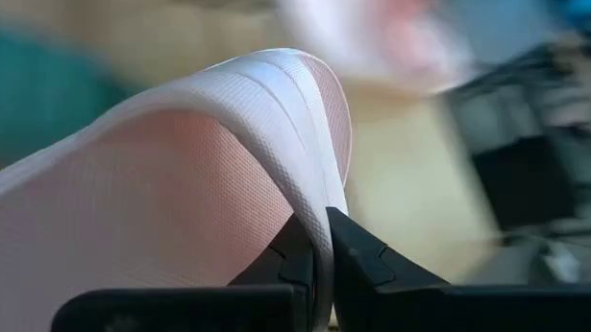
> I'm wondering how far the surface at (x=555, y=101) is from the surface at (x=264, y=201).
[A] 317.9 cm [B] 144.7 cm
[A] 317.9 cm
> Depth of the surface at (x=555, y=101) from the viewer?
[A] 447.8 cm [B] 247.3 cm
[B] 247.3 cm
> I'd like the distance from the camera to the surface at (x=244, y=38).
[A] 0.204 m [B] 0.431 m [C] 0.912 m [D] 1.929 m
[B] 0.431 m
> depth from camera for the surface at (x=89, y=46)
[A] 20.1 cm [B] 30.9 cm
[B] 30.9 cm
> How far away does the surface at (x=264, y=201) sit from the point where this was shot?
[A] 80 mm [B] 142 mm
[B] 142 mm
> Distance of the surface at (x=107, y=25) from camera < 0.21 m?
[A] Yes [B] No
[B] No
